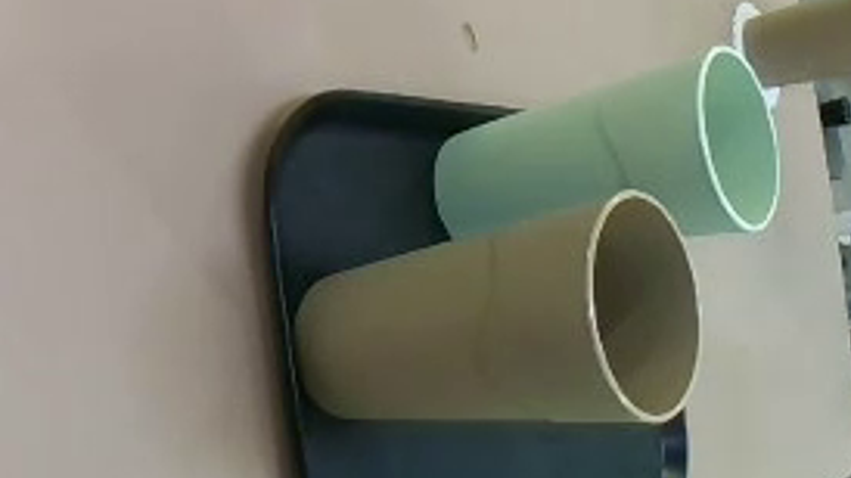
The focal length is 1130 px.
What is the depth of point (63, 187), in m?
0.387
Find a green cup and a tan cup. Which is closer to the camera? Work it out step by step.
Green cup: pixel (681, 135), depth ~ 47.7 cm
Tan cup: pixel (557, 315), depth ~ 38.7 cm
Depths: 38.7 < 47.7
Closer to the camera: tan cup
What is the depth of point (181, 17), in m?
0.438
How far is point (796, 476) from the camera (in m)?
0.943
